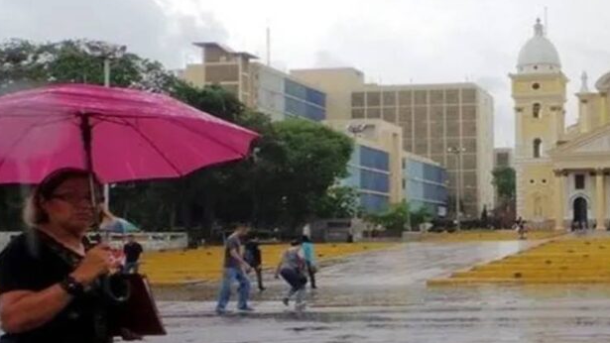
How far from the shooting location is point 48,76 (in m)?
56.2

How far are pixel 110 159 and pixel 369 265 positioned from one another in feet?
125

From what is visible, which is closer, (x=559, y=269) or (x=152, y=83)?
(x=559, y=269)

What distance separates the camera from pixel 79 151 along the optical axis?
595 cm

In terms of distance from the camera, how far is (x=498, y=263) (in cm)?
3788

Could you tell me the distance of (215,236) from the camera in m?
73.9

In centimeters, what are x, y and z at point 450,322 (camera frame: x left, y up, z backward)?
(-220, -228, -1981)

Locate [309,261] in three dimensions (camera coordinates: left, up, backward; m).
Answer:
(-0.11, -2.05, -30.10)

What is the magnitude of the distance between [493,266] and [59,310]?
32472 millimetres

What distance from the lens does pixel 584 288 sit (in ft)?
96.9

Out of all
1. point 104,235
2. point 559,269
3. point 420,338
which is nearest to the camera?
point 104,235

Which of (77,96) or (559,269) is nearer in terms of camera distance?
(77,96)

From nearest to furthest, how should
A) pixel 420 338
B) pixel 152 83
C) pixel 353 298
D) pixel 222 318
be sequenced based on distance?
pixel 420 338 < pixel 222 318 < pixel 353 298 < pixel 152 83

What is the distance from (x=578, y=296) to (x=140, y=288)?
73.4ft

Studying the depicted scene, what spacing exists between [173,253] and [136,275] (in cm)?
4934

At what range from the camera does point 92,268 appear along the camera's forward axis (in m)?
4.78

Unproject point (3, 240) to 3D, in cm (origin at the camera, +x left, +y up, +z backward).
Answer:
(1012, -232, -4456)

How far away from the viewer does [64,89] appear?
18.3ft

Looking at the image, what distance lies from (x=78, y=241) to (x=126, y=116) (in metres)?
0.62

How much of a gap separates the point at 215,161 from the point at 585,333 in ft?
38.4

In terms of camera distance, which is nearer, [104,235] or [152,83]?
[104,235]

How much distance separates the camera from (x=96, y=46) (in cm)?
6371

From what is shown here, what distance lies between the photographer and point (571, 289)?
29.3 metres
